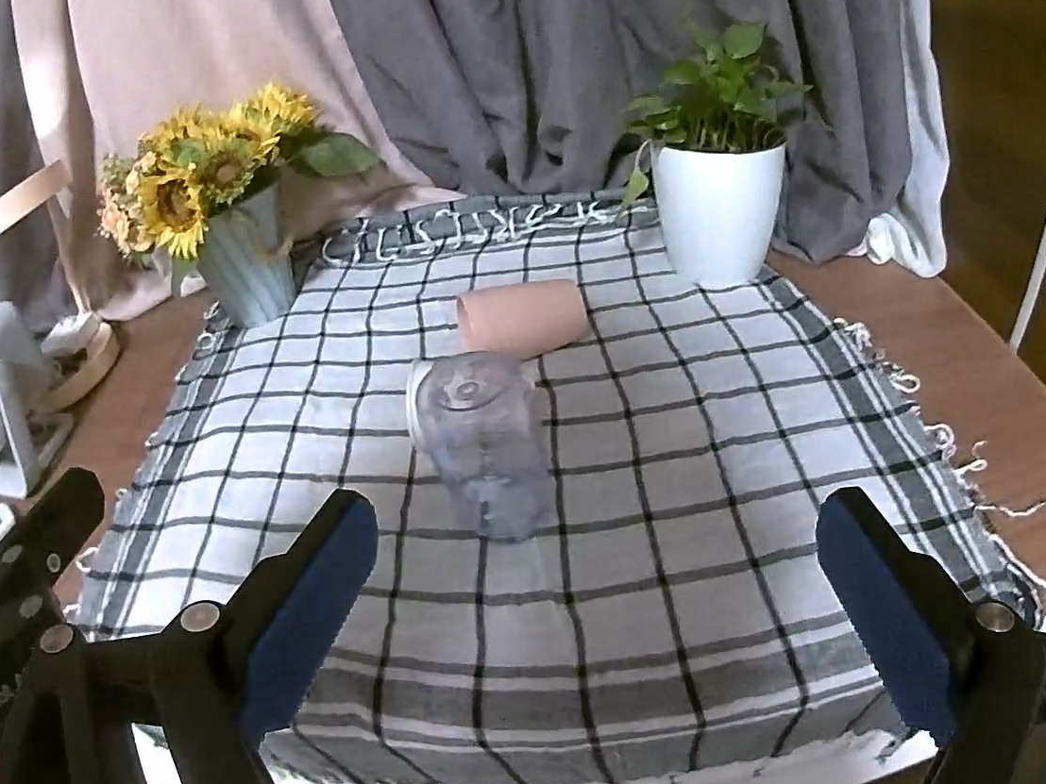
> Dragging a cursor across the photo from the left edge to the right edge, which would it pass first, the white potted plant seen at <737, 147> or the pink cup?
The pink cup.
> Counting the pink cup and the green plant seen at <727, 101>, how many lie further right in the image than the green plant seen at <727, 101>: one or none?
None.
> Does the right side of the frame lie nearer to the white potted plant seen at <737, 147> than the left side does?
Yes.
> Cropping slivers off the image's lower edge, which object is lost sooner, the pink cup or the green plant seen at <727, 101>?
The pink cup.
